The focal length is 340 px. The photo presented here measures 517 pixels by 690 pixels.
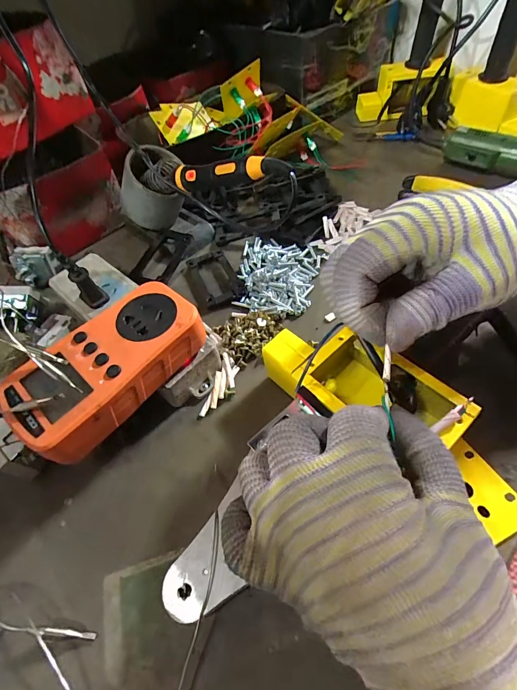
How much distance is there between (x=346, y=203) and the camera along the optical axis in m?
0.401

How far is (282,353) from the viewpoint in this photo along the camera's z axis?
9.43 inches

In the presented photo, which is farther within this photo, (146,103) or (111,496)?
(146,103)

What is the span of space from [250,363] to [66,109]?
365 millimetres

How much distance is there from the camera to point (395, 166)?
1.519 feet

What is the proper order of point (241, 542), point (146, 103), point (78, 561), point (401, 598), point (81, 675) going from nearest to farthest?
point (401, 598), point (241, 542), point (81, 675), point (78, 561), point (146, 103)

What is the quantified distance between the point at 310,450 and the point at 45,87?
45.5 centimetres

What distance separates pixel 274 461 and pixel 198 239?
0.959 ft

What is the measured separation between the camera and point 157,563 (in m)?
0.203

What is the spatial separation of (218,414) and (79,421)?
9.7cm

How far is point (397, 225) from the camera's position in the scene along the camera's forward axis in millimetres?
163

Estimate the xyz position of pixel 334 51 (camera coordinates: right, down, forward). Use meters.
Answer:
(0.106, -0.409, 0.469)

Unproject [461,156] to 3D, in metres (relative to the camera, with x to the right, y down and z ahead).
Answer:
(0.263, -0.243, 0.434)

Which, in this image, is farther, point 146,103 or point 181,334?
point 146,103

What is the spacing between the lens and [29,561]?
208mm

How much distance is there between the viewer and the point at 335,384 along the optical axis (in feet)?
0.863

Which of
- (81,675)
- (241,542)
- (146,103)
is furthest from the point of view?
(146,103)

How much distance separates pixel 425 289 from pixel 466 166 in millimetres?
387

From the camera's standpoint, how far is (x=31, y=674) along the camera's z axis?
0.175 m

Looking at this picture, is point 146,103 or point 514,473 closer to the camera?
point 514,473

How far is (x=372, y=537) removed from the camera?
0.114 metres

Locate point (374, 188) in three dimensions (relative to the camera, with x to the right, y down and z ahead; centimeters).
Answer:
(14.9, -20.0, 43.0)

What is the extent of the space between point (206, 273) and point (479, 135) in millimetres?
386
